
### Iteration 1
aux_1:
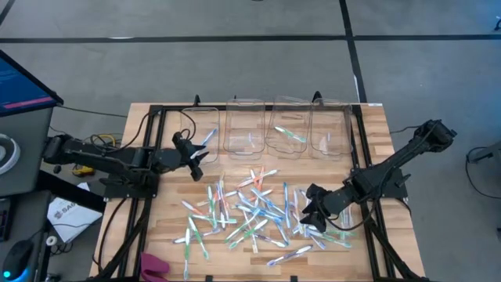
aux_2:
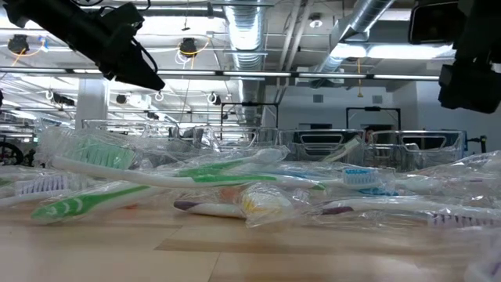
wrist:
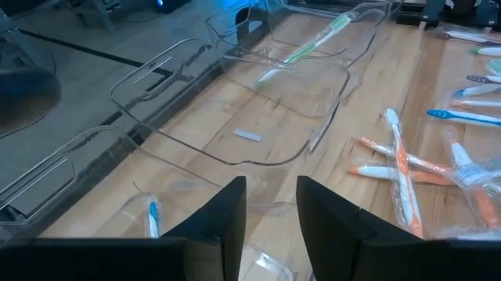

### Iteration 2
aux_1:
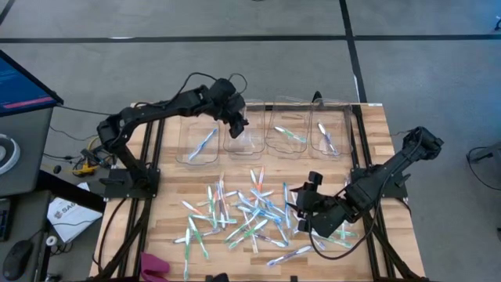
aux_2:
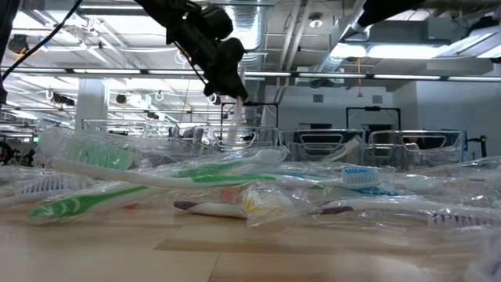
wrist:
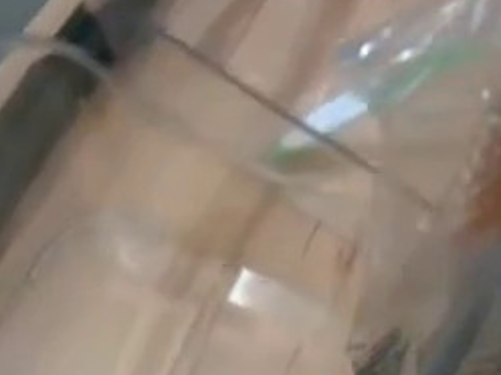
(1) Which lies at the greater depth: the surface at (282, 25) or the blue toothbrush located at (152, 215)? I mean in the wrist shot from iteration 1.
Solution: The surface at (282, 25).
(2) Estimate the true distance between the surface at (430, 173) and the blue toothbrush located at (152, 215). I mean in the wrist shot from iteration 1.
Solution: 321 millimeters.
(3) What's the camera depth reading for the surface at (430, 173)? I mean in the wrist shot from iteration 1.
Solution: 288 millimeters.
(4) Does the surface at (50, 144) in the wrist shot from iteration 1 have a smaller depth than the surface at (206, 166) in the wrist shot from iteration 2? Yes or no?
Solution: No.
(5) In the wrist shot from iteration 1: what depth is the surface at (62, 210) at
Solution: 318 millimeters.
